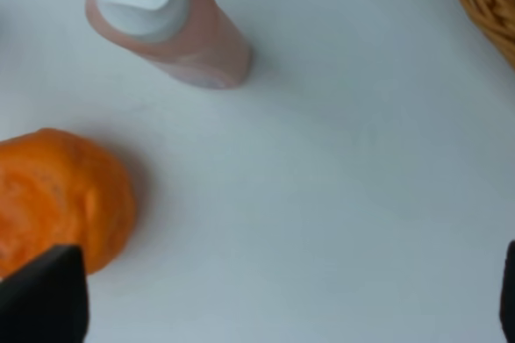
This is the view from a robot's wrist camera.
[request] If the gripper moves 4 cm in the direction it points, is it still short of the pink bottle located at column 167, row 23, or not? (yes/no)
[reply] Yes
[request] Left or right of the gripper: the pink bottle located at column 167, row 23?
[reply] Left, no doubt.
